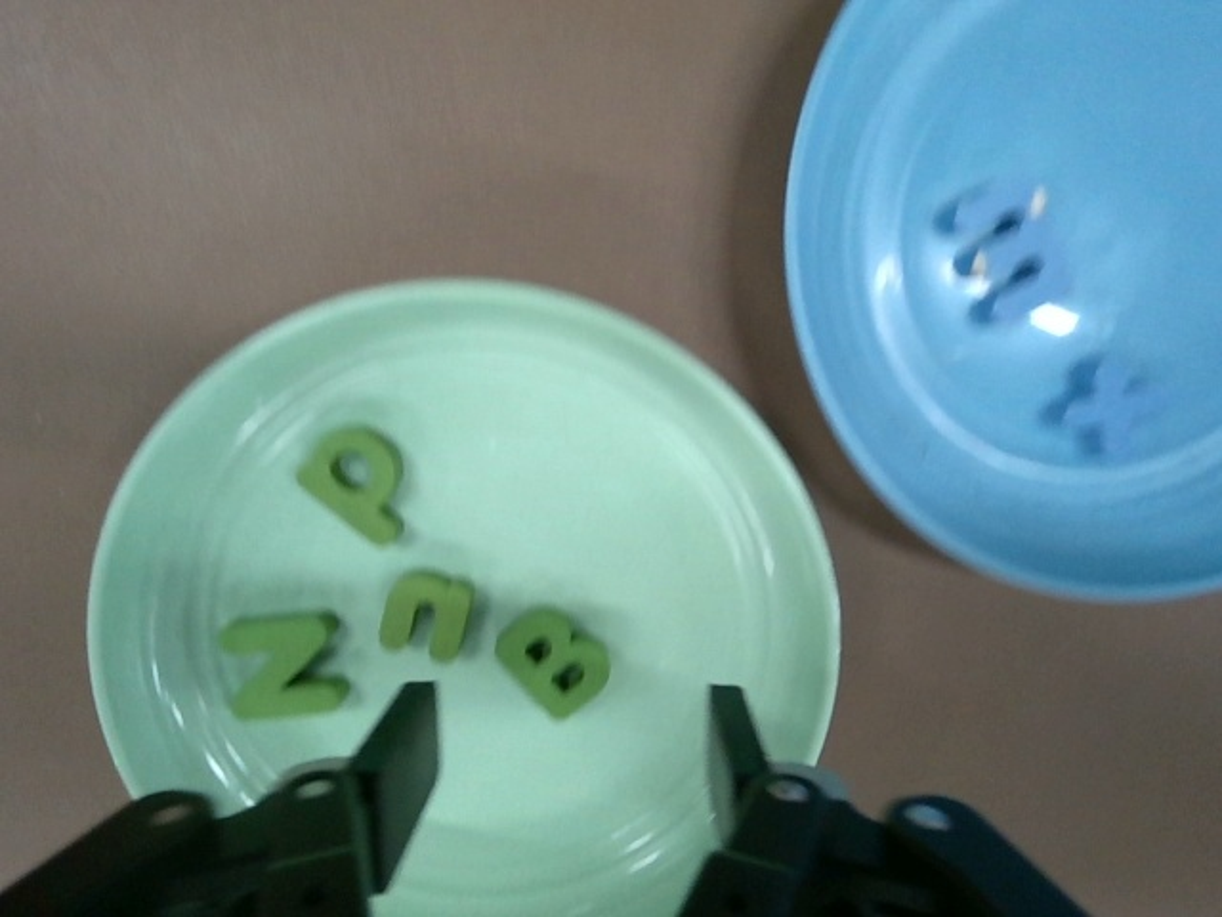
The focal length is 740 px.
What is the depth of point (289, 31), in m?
0.194
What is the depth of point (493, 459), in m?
0.208
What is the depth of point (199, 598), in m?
0.208
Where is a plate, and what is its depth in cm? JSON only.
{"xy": [573, 423], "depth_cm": 20.5}
